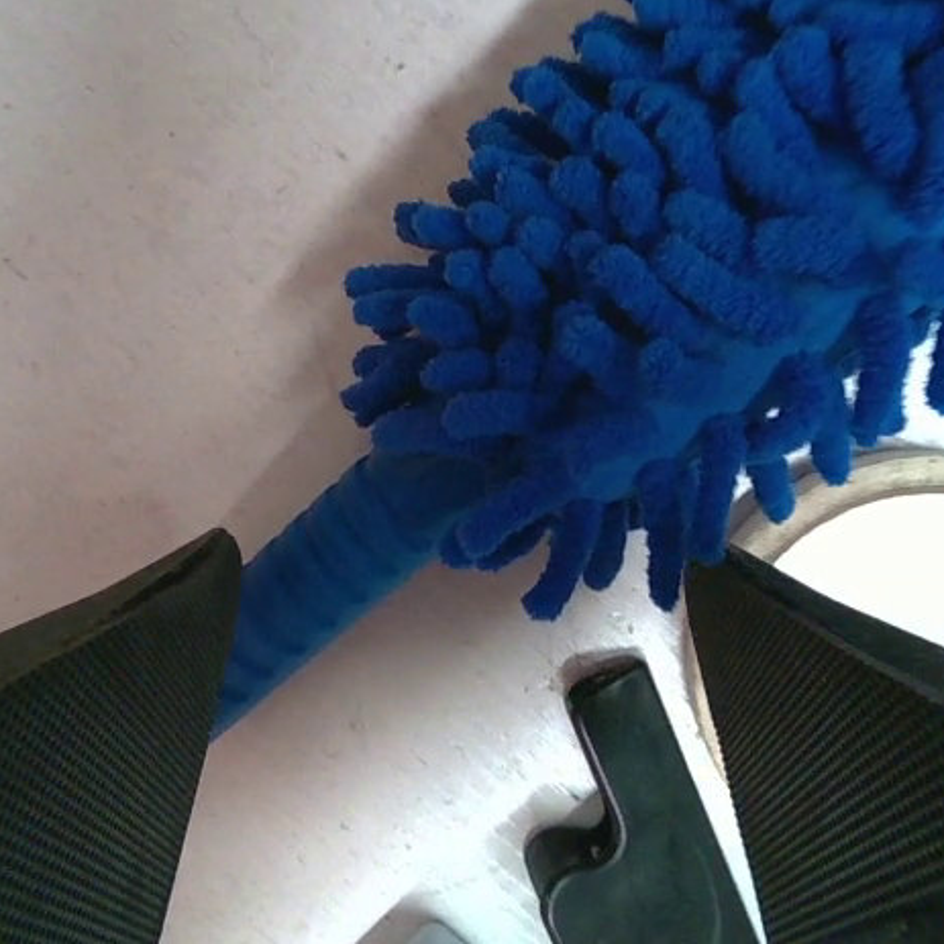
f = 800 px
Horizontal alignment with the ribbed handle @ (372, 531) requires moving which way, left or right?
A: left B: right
A

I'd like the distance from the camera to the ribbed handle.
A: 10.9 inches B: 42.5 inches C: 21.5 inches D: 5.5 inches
D

